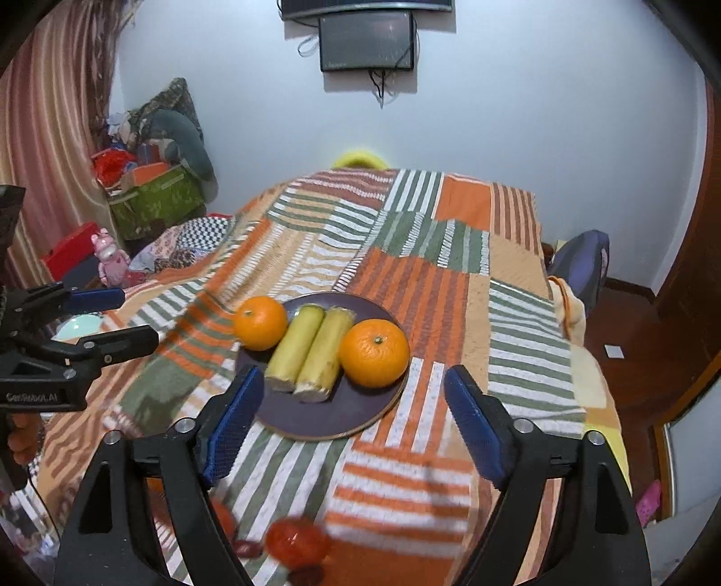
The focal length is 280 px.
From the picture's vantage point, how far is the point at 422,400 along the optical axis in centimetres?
25.8

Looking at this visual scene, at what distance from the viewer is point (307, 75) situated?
0.97 m

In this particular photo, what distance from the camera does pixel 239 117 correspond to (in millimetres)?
1149

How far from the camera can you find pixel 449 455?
21.2 cm

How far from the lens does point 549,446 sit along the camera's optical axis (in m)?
0.06

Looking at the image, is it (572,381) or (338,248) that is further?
(338,248)

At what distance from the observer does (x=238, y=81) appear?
3.310 ft

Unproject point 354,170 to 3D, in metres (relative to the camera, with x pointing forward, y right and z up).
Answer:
(0.597, 0.006, 0.297)

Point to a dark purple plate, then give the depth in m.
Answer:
(325,419), 0.248 m

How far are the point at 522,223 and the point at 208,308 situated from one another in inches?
23.77

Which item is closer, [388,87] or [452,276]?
[452,276]

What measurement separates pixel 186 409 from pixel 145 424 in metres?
0.06

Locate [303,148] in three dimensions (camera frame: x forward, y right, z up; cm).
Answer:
(122.9, -24.4, 74.7)

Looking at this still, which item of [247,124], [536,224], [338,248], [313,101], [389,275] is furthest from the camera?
[247,124]

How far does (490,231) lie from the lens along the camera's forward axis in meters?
0.47

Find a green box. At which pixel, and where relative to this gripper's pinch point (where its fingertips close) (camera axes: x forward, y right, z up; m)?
[153,203], offset (0.978, -1.025, 0.530)

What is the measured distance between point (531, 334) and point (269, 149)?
1.42 metres

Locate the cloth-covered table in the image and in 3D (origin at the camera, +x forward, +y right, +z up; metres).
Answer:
[451, 280], at (0.401, 0.149, 0.028)

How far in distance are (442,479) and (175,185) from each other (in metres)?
1.67

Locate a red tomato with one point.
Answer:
[298, 543]

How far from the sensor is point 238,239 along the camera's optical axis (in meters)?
0.45
